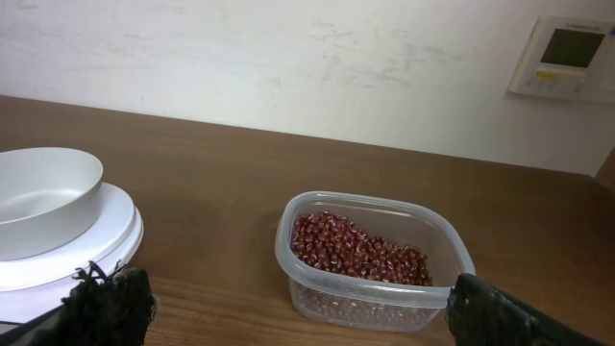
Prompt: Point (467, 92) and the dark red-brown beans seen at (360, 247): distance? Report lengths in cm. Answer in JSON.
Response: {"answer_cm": 43.2}

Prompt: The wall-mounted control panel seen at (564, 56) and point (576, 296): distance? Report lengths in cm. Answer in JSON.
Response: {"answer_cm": 40.4}

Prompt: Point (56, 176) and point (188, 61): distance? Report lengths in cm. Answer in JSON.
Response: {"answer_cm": 33.3}

